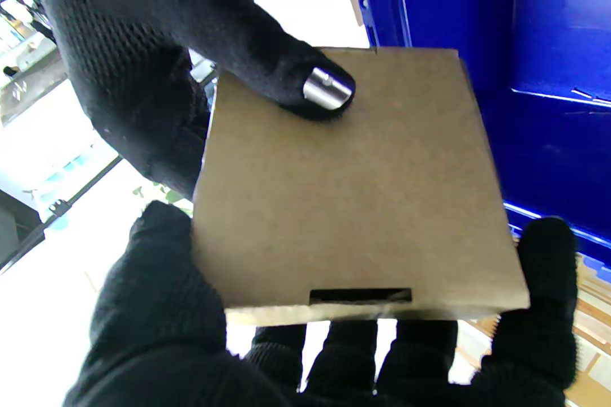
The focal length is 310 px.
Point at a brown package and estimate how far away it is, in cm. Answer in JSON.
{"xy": [349, 221], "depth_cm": 9.0}
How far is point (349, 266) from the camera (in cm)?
8.5
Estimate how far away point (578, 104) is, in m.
0.28
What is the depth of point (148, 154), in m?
0.12
